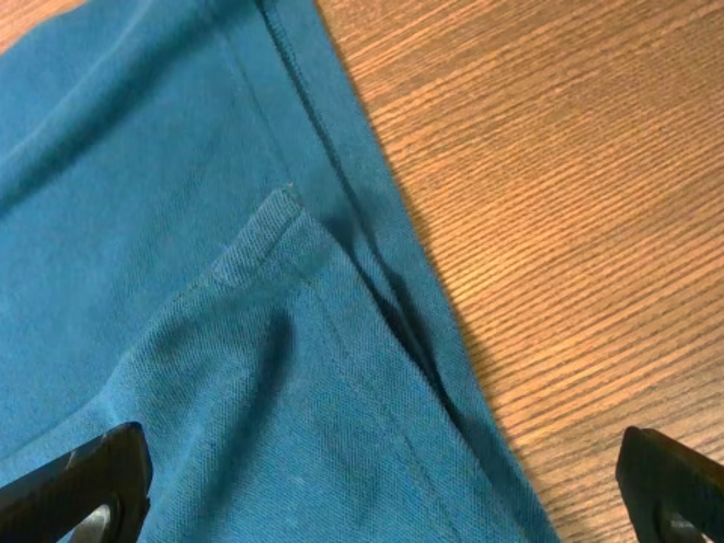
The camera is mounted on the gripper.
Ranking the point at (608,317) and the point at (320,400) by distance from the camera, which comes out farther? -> point at (320,400)
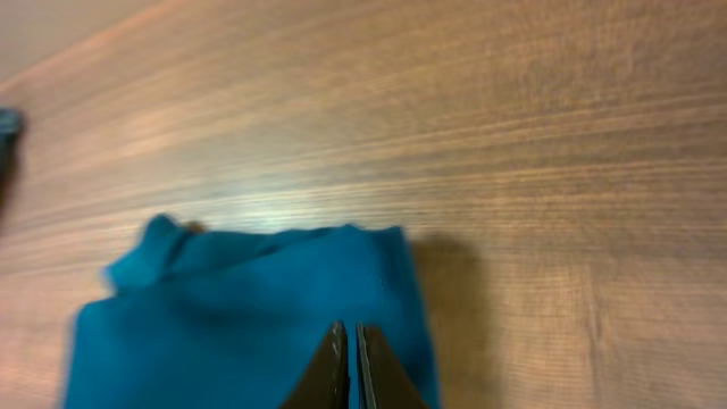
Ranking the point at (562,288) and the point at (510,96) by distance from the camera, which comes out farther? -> point at (510,96)
